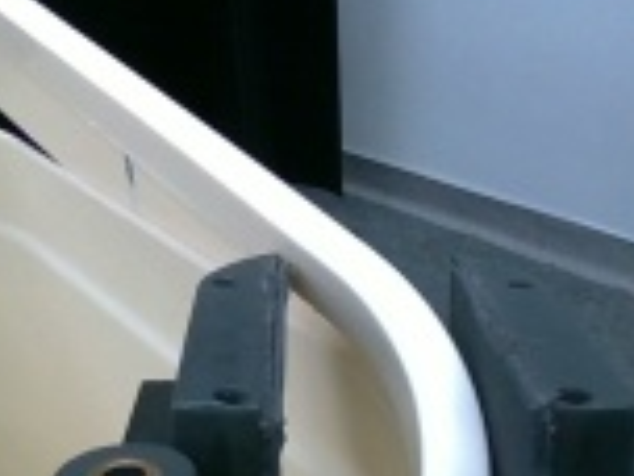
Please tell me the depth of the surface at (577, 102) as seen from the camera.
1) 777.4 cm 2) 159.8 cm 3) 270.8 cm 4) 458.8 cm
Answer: 2)
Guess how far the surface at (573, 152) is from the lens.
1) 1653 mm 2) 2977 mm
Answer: 1)
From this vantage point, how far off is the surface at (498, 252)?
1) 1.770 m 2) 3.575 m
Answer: 1)
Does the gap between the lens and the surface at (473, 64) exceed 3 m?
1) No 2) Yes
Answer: 1)
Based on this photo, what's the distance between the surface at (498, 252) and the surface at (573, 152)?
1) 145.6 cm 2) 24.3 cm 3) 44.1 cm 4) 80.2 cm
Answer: 2)
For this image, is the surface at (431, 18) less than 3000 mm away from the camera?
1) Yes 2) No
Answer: 1)
